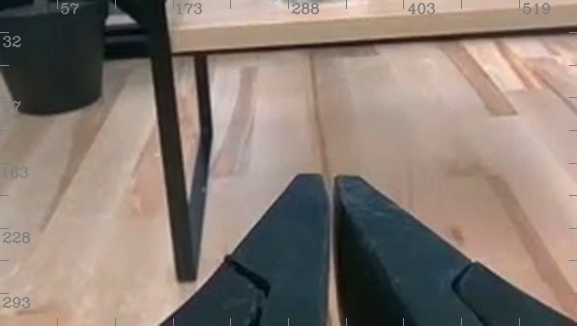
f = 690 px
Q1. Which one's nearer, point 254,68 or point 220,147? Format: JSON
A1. {"estimate": "point 220,147"}

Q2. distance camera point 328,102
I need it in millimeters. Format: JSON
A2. {"estimate_mm": 606}

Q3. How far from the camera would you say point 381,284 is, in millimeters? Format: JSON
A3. {"estimate_mm": 75}

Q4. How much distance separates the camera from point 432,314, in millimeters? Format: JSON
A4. {"estimate_mm": 66}

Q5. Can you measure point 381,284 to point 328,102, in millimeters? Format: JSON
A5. {"estimate_mm": 536}

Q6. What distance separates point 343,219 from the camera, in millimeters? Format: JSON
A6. {"estimate_mm": 91}

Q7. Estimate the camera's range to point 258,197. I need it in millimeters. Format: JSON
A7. {"estimate_mm": 468}

